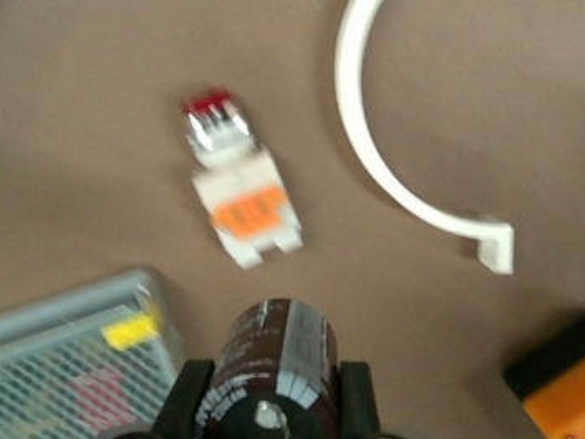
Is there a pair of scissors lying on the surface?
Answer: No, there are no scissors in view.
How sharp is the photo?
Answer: Rather blurry and grainy.
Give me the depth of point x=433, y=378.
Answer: Approx. 36.0 centimetres.
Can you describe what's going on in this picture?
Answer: A black gripper at the bottom holds a dark brown, rounded item with pale printing, above a plain brown surface. Nearby lie a small white figure-like object with red and orange parts and a curved white piece. A grey container with a grid pattern sits at the lower left, and something black and orange is at the right edge.
